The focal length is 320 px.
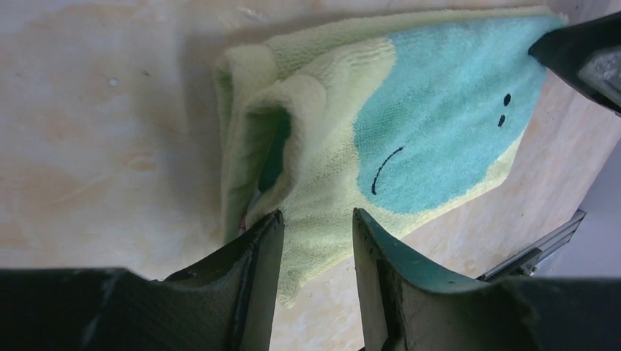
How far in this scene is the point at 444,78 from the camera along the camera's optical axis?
0.164 m

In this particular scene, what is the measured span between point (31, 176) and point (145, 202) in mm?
33

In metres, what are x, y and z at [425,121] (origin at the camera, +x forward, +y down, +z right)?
(0.172, -0.030, 0.059)

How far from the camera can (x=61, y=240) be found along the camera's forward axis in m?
0.106

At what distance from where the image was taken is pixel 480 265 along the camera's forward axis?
0.392 m

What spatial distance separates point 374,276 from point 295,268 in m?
0.085

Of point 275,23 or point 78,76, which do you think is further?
point 275,23

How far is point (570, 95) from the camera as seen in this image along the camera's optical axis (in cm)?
30.9

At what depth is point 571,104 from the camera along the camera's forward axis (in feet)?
1.056

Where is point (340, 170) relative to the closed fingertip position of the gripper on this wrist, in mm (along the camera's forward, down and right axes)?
(3, -22, 12)

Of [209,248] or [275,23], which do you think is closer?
[275,23]

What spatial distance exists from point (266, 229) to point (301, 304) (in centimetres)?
11.2

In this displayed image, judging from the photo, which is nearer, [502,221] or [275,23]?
[275,23]

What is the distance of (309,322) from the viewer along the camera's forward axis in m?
0.220

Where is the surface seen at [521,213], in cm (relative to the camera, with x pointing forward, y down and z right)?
(39.4, 4.8, 25.9)

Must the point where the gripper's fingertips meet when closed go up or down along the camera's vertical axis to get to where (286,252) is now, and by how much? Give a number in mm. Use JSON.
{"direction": "down", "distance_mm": 20}

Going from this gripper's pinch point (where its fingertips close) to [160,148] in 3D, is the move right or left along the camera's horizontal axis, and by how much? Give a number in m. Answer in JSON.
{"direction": "left", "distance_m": 0.055}

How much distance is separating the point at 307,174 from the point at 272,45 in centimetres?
5.4

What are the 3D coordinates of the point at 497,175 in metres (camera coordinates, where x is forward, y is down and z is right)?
(0.267, 0.000, 0.154)

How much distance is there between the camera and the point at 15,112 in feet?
0.280

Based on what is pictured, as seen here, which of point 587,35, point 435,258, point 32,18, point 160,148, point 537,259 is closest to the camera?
point 32,18

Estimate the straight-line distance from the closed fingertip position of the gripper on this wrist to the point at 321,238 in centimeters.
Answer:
2.4

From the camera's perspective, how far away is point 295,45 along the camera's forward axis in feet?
0.372

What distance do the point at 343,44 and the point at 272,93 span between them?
4.0cm

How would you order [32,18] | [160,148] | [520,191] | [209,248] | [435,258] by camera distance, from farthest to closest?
[520,191], [435,258], [209,248], [160,148], [32,18]

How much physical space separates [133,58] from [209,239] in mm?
79

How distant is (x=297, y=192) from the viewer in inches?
5.56
